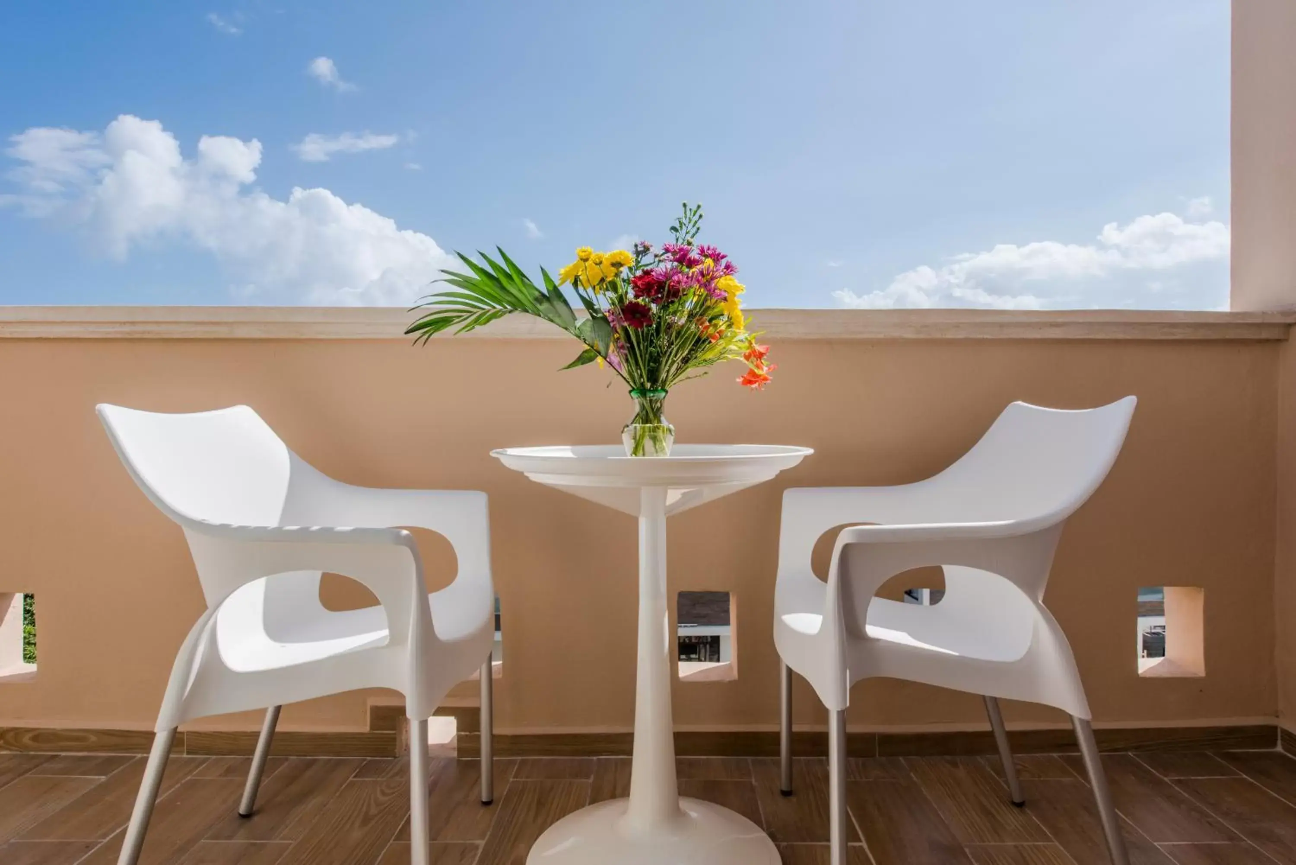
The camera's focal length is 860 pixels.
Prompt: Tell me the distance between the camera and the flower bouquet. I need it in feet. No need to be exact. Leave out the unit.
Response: 5

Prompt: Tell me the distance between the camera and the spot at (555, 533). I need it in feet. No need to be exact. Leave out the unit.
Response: 7

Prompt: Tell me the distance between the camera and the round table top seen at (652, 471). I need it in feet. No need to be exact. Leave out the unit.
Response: 5

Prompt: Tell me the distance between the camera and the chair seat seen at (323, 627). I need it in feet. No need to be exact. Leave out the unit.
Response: 6

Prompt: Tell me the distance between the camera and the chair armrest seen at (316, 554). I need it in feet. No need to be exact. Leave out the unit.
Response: 5

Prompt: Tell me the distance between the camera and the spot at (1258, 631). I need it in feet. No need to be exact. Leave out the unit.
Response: 8

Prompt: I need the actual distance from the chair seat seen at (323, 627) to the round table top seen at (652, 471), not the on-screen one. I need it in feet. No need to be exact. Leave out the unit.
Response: 3

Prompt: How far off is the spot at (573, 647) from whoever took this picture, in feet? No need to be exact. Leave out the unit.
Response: 7

